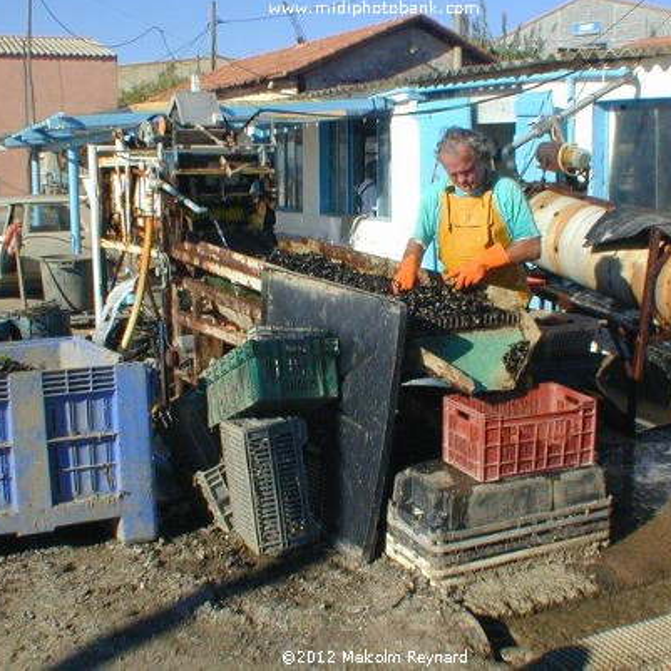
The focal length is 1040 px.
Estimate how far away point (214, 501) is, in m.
5.414
